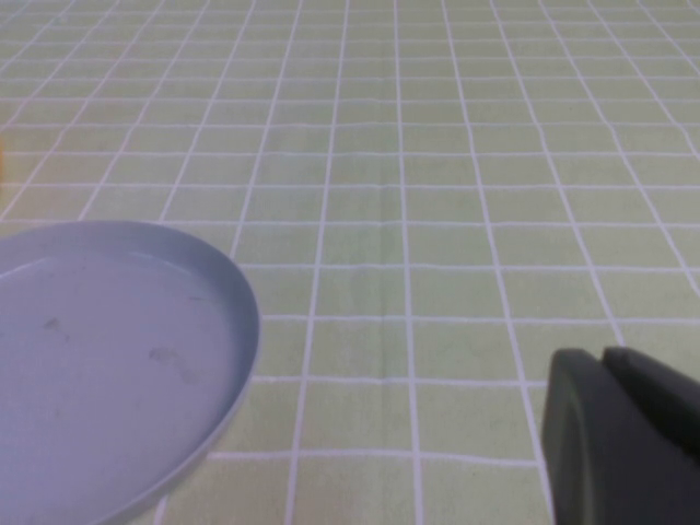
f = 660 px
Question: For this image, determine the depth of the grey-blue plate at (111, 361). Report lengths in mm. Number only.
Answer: 311

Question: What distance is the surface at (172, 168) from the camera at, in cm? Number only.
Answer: 45.3

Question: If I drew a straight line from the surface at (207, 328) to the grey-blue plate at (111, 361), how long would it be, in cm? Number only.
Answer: 4.6

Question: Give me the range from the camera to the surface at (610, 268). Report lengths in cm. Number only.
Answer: 36.1

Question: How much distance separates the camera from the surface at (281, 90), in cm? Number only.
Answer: 55.3

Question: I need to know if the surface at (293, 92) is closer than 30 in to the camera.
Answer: Yep.

